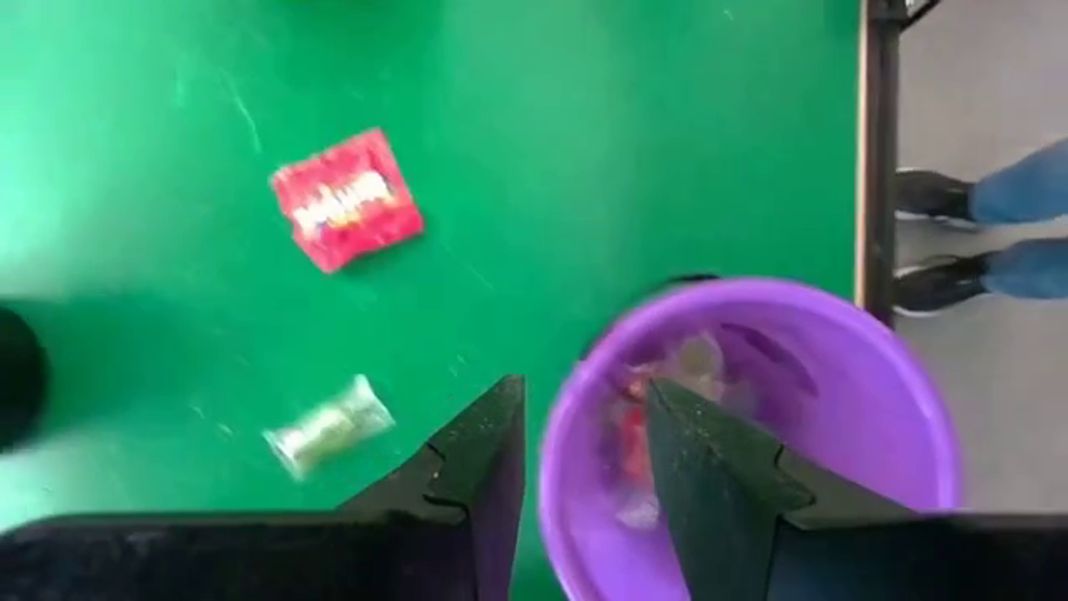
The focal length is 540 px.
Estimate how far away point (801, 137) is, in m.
0.346
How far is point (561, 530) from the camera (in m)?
0.215
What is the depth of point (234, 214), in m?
0.353
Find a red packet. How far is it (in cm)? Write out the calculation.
Location: (351, 209)
Opposite edges: (292, 226), (402, 177)
Size in pixels = √((402 - 292)² + (226 - 177)²) = 120 px
True size ≈ 7.5 cm
Depth = focal length × true size / size in pixels = 540 × 7.5 / 120 = 33.8 cm
